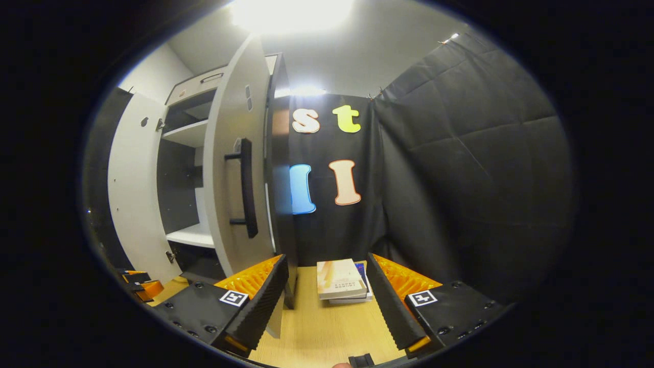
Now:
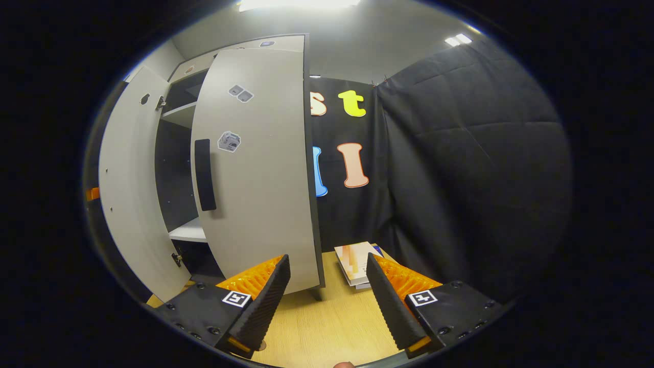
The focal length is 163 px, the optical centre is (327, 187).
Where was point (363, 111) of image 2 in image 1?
[357, 126]
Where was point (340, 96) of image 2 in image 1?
[334, 112]
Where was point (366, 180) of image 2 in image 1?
[358, 197]
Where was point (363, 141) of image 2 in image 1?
[357, 157]
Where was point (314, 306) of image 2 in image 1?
[286, 315]
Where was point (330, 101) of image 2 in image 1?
[324, 117]
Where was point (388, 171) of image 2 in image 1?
[383, 187]
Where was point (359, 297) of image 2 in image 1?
[332, 312]
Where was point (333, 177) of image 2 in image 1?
[322, 194]
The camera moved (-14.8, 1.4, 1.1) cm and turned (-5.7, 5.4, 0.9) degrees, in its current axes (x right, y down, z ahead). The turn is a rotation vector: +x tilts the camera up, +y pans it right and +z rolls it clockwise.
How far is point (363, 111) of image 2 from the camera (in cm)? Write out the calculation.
Match in image 1: (357, 126)
Lens distortion: too large to triangulate
Estimated depth ≈ 105.0 cm
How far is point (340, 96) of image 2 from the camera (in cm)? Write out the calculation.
Match in image 1: (334, 112)
Lens distortion: too large to triangulate
Estimated depth ≈ 99.3 cm
